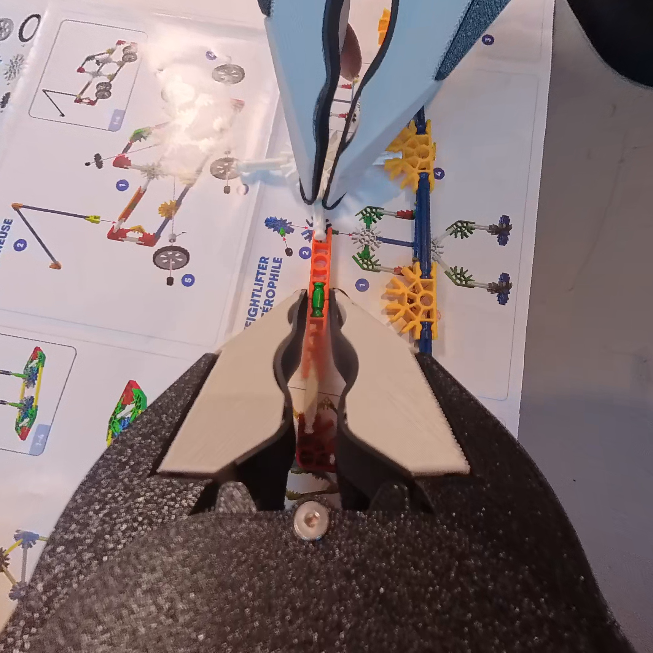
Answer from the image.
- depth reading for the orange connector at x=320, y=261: 15.6cm
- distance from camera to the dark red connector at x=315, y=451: 14.0cm
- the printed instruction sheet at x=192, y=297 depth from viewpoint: 15.4cm
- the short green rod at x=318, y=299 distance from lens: 14.8cm
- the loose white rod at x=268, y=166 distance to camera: 16.6cm
